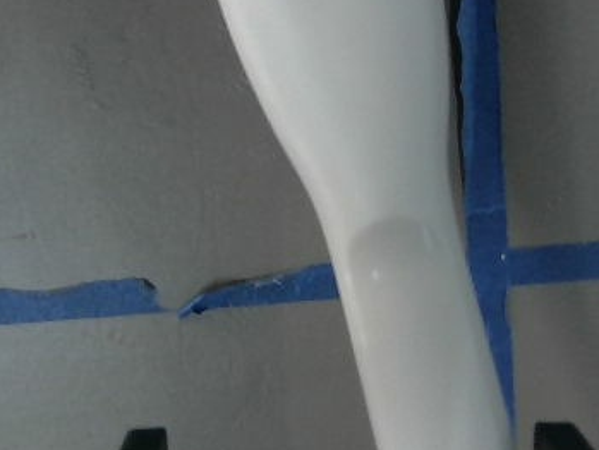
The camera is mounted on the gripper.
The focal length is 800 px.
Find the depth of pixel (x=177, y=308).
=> 20.5 centimetres
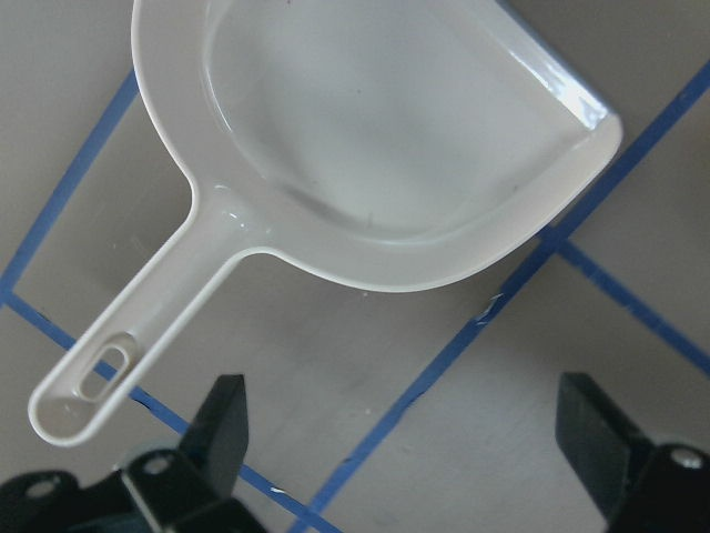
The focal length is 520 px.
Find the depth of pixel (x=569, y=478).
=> 32.4 centimetres
